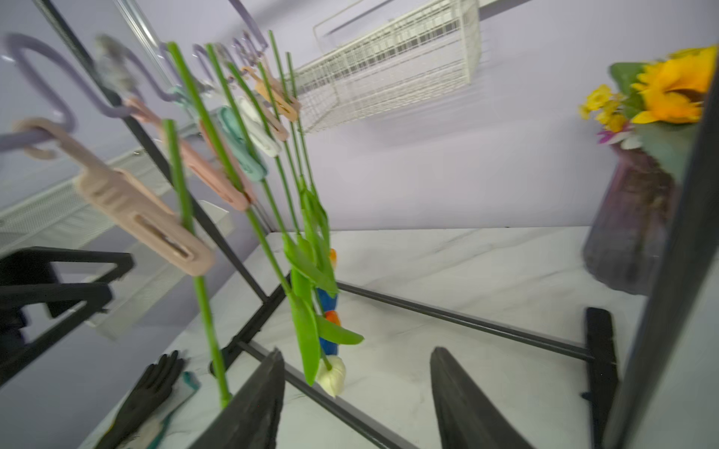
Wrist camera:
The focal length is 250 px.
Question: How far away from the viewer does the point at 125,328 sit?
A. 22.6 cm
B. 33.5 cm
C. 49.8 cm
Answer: C. 49.8 cm

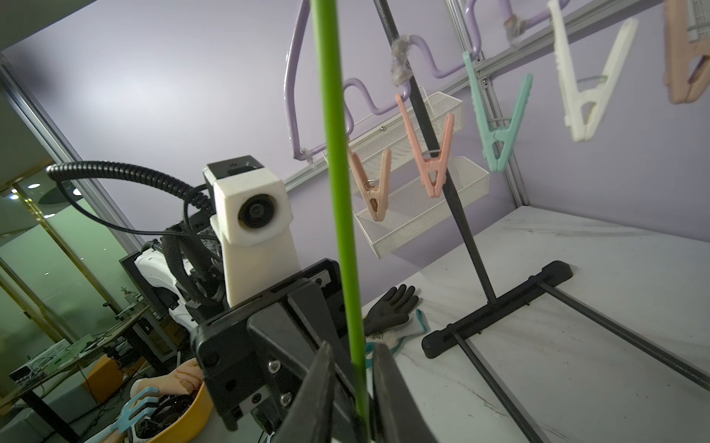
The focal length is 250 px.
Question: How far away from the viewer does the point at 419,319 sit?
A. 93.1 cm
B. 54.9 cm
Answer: B. 54.9 cm

